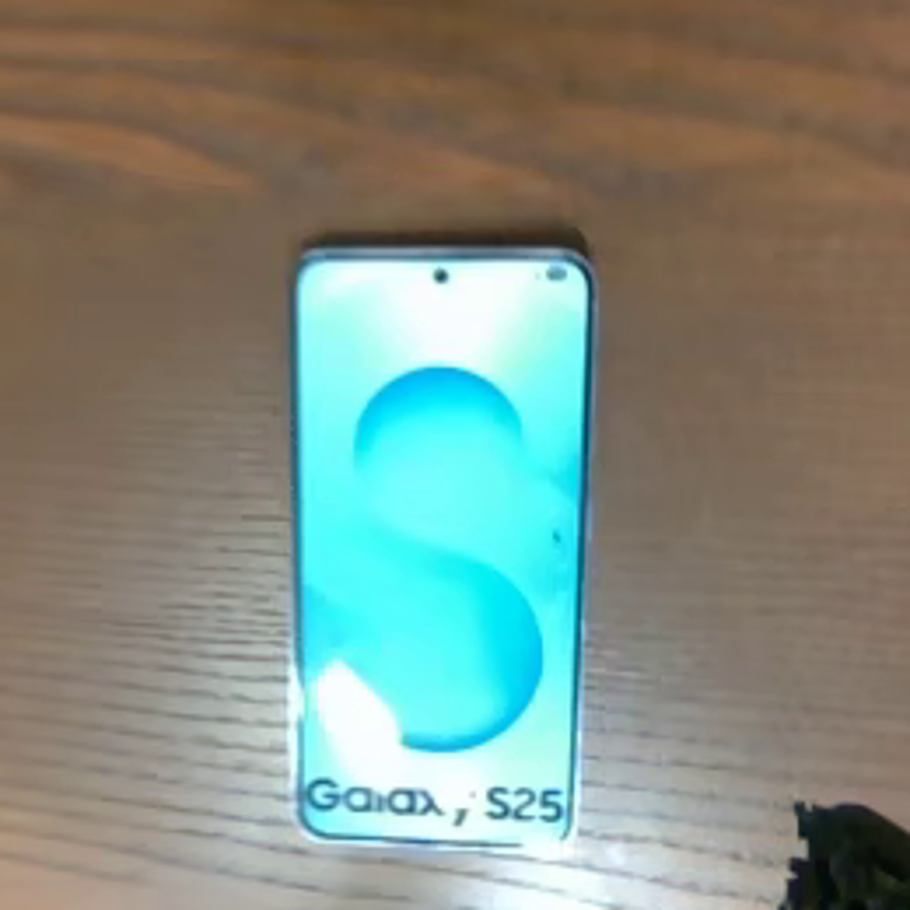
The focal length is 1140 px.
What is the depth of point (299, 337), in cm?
26.2
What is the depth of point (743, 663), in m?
0.277
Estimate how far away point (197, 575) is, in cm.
28.5
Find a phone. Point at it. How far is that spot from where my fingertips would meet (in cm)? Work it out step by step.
Where the fingertips would meet: pixel (322, 871), depth ≈ 9.5 cm
Phone: pixel (439, 327), depth ≈ 25.8 cm
Forward = object depth - fingertip depth = 25.8 - 9.5 = 16.3 cm
Right of the fingertips ≈ 2.5 cm
Down from the fingertips ≈ -6.6 cm
Distance = √(forward² + right² + down²) = √(16.3² + 2.5² + (-6.6)²) = 17.8 cm
